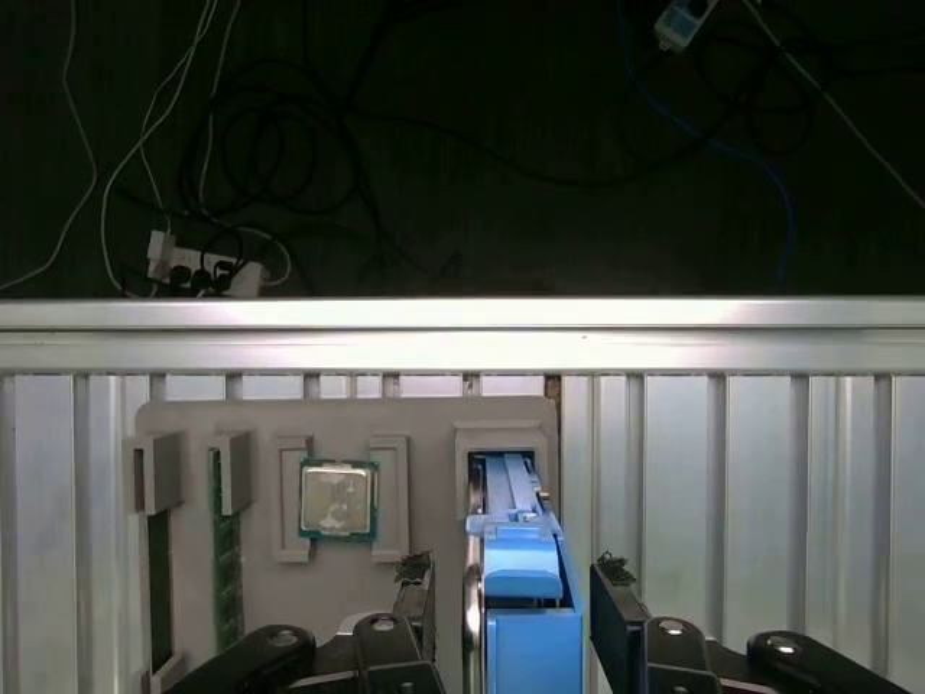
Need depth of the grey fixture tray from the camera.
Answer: 27.5 cm.
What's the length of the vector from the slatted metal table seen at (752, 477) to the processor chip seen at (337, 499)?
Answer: 20.0 cm.
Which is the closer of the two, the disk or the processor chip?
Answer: The disk.
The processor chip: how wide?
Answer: 3.6 cm.
